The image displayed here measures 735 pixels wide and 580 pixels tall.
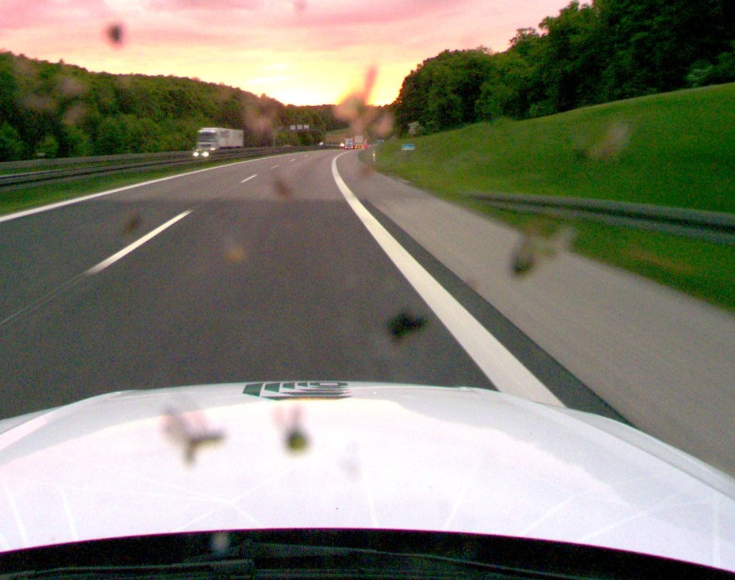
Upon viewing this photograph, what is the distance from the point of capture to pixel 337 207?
51.3 ft

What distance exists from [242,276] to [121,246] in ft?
10.3

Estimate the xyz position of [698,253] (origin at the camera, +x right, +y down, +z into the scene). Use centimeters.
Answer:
(345, -45, 739)

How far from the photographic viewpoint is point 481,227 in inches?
462

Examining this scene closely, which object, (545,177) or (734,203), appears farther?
(545,177)

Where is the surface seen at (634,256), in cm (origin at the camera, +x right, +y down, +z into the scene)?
(305, -44, 803)

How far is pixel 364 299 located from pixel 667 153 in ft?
29.4

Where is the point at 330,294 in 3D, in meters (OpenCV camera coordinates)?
(-0.40, 0.03, 6.73)

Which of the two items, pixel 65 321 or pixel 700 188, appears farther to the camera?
pixel 700 188

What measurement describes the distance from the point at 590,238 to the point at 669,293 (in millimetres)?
2713

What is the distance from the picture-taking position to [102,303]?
20.7ft

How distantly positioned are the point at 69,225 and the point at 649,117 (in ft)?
45.4

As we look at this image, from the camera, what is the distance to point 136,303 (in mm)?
6382

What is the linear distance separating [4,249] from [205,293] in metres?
4.70

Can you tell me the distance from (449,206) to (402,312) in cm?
941

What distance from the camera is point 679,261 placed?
748 cm

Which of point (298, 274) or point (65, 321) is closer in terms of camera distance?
point (65, 321)

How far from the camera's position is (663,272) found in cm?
731

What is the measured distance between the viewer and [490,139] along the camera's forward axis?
27.8 meters

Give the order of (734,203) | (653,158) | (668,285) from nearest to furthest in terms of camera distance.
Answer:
(668,285), (734,203), (653,158)

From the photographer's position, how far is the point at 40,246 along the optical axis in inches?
380

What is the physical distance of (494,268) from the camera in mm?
8121

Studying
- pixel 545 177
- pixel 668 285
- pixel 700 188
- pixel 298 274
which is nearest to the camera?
pixel 668 285
